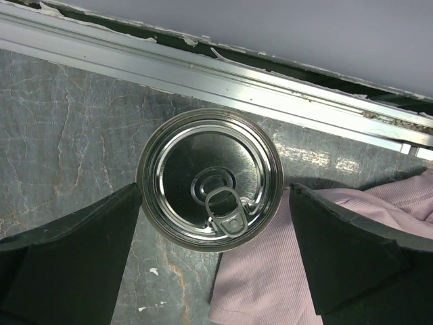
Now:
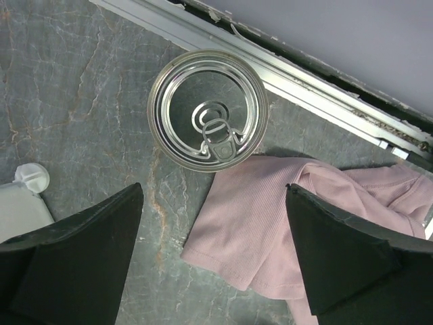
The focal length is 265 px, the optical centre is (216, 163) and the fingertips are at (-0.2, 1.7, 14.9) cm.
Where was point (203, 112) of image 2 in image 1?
[204, 180]
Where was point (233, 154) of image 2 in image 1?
[244, 226]
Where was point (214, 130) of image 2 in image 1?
[219, 201]
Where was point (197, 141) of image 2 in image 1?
[201, 217]
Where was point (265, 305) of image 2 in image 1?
out of view
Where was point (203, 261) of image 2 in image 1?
[235, 318]
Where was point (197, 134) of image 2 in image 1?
[200, 208]
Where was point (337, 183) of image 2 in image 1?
[368, 211]
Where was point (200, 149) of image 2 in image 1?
[205, 226]
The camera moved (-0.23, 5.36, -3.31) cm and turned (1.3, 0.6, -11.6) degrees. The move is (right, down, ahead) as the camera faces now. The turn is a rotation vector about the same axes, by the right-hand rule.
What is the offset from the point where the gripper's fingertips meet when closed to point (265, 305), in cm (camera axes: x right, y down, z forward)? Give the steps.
Match in image 1: out of view, so can't triangulate
Depth by eye ≈ 32.8 cm
Right of the camera ≈ 6.1 cm
Down from the camera ≈ 17.8 cm
From the fingertips = (right, down, depth) − fingertips = (6.1, 17.8, 32.8) − (-0.2, 1.7, 14.9) = (6.3, 16.1, 17.9) cm
Would the fingertips close on that exact spot? no
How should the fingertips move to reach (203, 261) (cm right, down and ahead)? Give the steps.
Match in image 1: (235, 318)
Lens distortion: small
With the camera's turn undone = (235, 318) rotated by (-1.3, -0.6, 11.6) degrees = (200, 327)
Disparity in y = 327 − 261 = 66 px
Pixels from centre = 327 − 163 = 164 px
Depth = (focal length × move down − pixels from centre × move ahead) / disparity = (265 × 5.36 − 164 × (-3.31)) / 66 = (1420.4 − (-542.84)) / 66 = 1963.24 / 66 = 29.7 cm
Right of the camera = (x − centre x) × depth / focal length = (203 − 216) × 29.7 / 265 = -1.5 cm
Down from the camera = (y − centre y) × depth / focal length = (261 − 163) × 29.7 / 265 = 11.0 cm
From the fingertips = (right, down, depth) − fingertips = (-1.5, 11.0, 29.7) − (-0.2, 1.7, 14.9) = (-1.3, 9.3, 14.8) cm
Would the fingertips close on that exact spot? no
